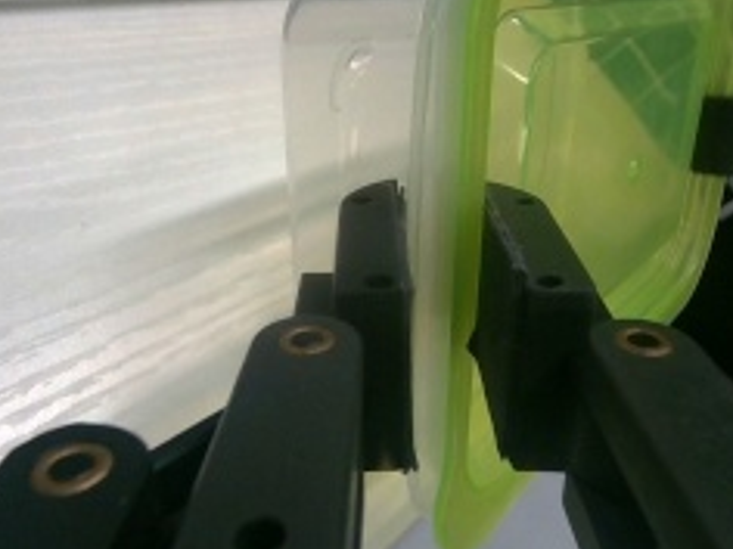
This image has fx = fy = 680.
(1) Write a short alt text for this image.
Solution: A black gripper closes around the edges of clear and lime-green plasticware.
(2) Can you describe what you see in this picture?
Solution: Two black gripper fingers are on either side of the edges of a clear plastic piece and a bright yellow-green plastic piece, with a pale, streaky surface to the left.
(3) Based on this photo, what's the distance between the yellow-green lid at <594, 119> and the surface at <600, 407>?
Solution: About 13.5 cm, straight-line.
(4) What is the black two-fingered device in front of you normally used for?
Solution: It is used for grasping and holding objects.
